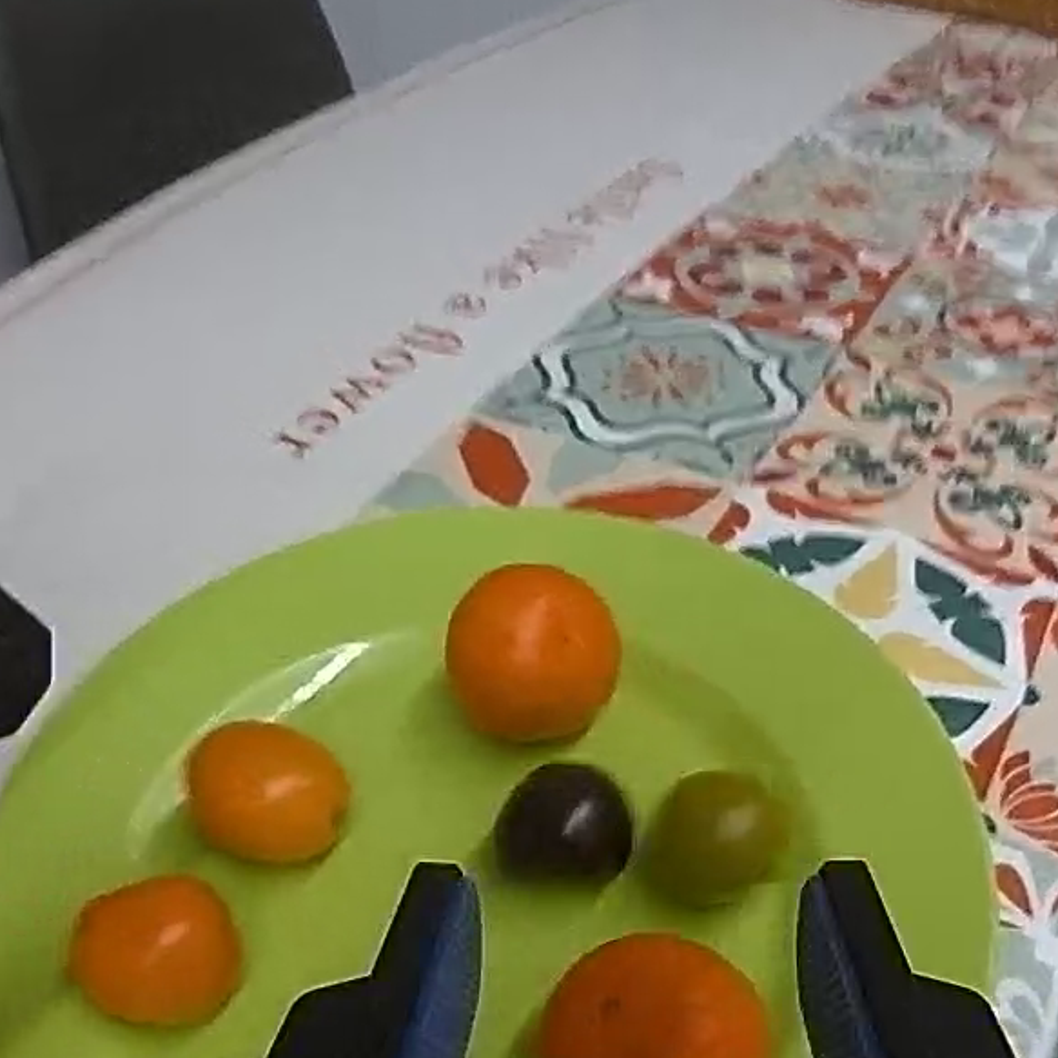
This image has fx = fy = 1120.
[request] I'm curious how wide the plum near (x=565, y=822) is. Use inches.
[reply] Best guess: 1.1 inches.
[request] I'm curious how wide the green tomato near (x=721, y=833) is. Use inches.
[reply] Best guess: 1.0 inches.
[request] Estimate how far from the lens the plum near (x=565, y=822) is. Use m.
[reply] Roughly 0.219 meters from the viewpoint.
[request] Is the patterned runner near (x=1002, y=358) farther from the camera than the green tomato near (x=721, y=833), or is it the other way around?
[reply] It's the patterned runner.
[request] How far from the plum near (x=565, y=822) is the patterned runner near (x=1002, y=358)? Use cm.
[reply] It's about 26.3 centimeters.
